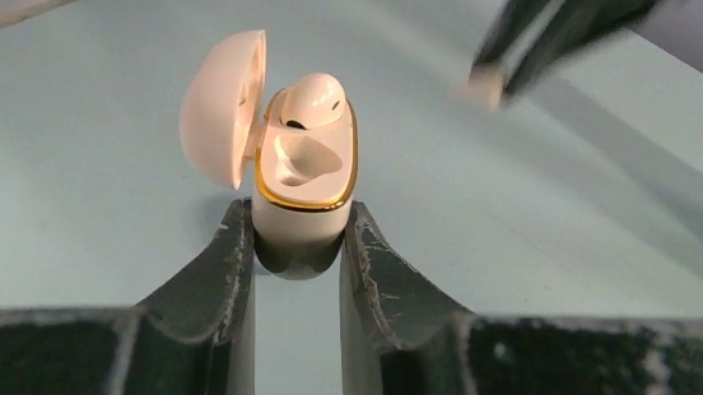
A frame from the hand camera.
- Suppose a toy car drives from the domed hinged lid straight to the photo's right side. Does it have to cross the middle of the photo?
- Yes
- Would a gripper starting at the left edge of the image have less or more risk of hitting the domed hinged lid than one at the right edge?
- More
